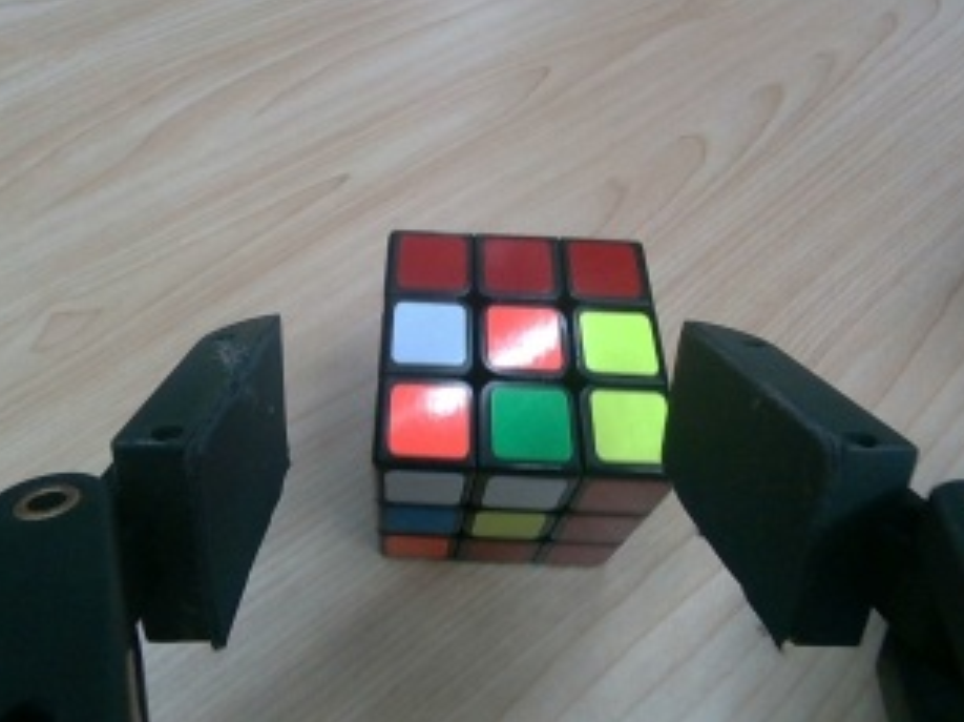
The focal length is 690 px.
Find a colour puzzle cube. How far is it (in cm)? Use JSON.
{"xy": [521, 417], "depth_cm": 12.6}
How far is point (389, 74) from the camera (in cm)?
26.7
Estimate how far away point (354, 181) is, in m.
0.236
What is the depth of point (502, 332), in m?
0.136
